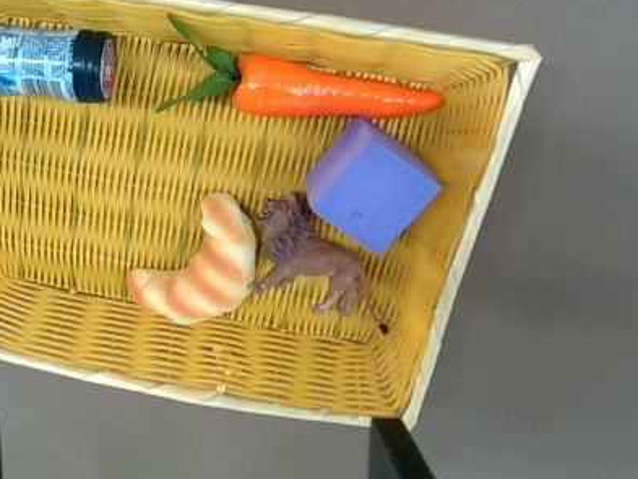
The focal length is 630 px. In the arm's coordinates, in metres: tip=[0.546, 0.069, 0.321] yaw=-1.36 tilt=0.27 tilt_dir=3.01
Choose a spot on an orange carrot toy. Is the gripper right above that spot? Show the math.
Orange carrot toy: pixel (270, 86)
Spot straight below the gripper: (252, 126)
Offset right in the picture ≈ 0.013 m
Offset up in the picture ≈ 0.035 m
Picture right, in the arm's axes = (cos(yaw), sin(yaw)) = (cos(-1.36), sin(-1.36)) = (0.209, -0.978)
Picture up, in the arm's axes = (-sin(yaw), cos(yaw)) = (0.978, 0.209)
Move = offset right × picture right + offset up × picture up = 0.013 × (0.209, -0.978) + 0.035 × (0.978, 0.209) = (0.037, -0.005) m
Goal = tip + move = (0.546, 0.069) + (0.037, -0.005) = (0.583, 0.064) m
Distance to move = √(0.037² + (-0.005)²) = 0.037 m
Lined up (within 0.02 m)? 0.037 ≥ 0.02, so no
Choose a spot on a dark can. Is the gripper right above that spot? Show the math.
Dark can: pixel (46, 62)
Spot straight below the gripper: (252, 126)
Offset right in the picture ≈ -0.131 m
Offset up in the picture ≈ 0.054 m
Picture right, in the arm's axes = (cos(yaw), sin(yaw)) = (cos(-1.36), sin(-1.36)) = (0.209, -0.978)
Picture up, in the arm's axes = (-sin(yaw), cos(yaw)) = (0.978, 0.209)
Move = offset right × picture right + offset up × picture up = -0.131 × (0.209, -0.978) + 0.054 × (0.978, 0.209) = (0.025, 0.139) m
Goal = tip + move = (0.546, 0.069) + (0.025, 0.139) = (0.571, 0.208) m
Distance to move = √(0.025² + 0.139²) = 0.141 m
Lined up (within 0.02 m)? 0.141 ≥ 0.02, so no
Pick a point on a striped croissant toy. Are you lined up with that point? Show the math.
Striped croissant toy: pixel (208, 288)
Spot straight below the gripper: (252, 126)
Offset right in the picture ≈ -0.032 m
Offset up in the picture ≈ -0.117 m
Picture right, in the arm's axes = (cos(yaw), sin(yaw)) = (cos(-1.36), sin(-1.36)) = (0.209, -0.978)
Picture up, in the arm's axes = (-sin(yaw), cos(yaw)) = (0.978, 0.209)
Move = offset right × picture right + offset up × picture up = -0.032 × (0.209, -0.978) + (-0.117) × (0.978, 0.209) = (-0.121, 0.007) m
Goal = tip + move = (0.546, 0.069) + (-0.121, 0.007) = (0.425, 0.076) m
Distance to move = √((-0.121)² + 0.007²) = 0.121 m
Lined up (within 0.02 m)? 0.121 ≥ 0.02, so no
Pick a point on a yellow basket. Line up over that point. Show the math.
Yellow basket: pixel (46, 198)
Spot straight below the gripper: (252, 126)
Offset right in the picture ≈ -0.163 m
Offset up in the picture ≈ -0.061 m
Picture right, in the arm's axes = (cos(yaw), sin(yaw)) = (cos(-1.36), sin(-1.36)) = (0.209, -0.978)
Picture up, in the arm's axes = (-sin(yaw), cos(yaw)) = (0.978, 0.209)
Move = offset right × picture right + offset up × picture up = -0.163 × (0.209, -0.978) + (-0.061) × (0.978, 0.209) = (-0.094, 0.147) m
Goal = tip + move = (0.546, 0.069) + (-0.094, 0.147) = (0.452, 0.216) m
Distance to move = √((-0.094)² + 0.147²) = 0.174 m
Already lined up (within 0.02 m)? 0.174 ≥ 0.02, so no
